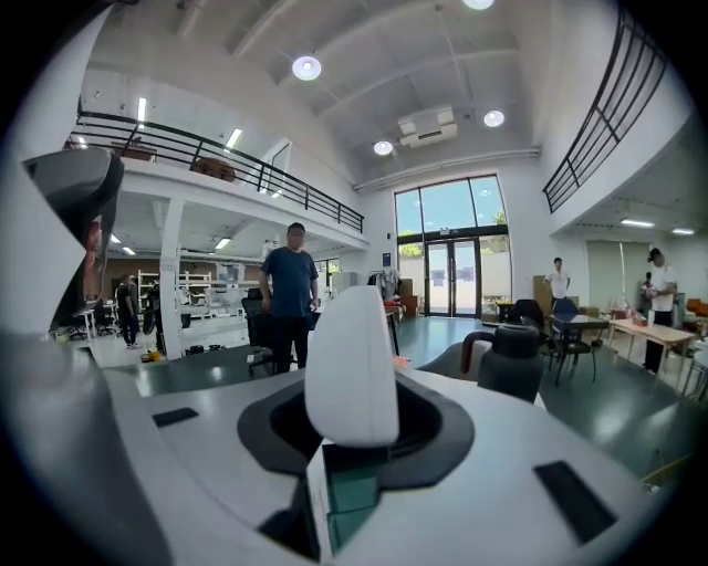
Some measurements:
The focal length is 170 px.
Identify the one closer to the camera: the spot at (373, 429) or the spot at (260, 168).
The spot at (373, 429).
How far is the spot at (408, 176) from me, looking through this camera, in cm? No need to be exact. Don't use digits.
Four hundred thirty-one centimetres.
Find the distance between the spot at (287, 199) and the camera. Answer in cm. No need to be exact. Don't use digits.
Three hundred eighteen centimetres.
Distance from camera: which is greater, the spot at (326, 130) or the spot at (216, 365)?
The spot at (326, 130).
What's the as-the-crow-flies distance from the spot at (451, 178) to the spot at (216, 365), in cm? No need to be exact. Don't use digits.
Six hundred thirty-nine centimetres.
Now find how far the spot at (373, 429) is from the spot at (287, 199). Answer in cm. No need to be exact. Don't use digits.
Three hundred ninety-three centimetres.
